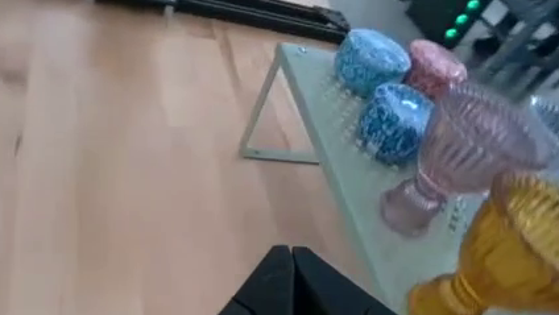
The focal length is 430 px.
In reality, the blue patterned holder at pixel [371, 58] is 5.8 cm wide.
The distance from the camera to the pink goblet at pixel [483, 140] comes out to 22.5 cm.
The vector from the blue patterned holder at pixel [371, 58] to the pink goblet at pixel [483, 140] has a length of 15.9 cm.
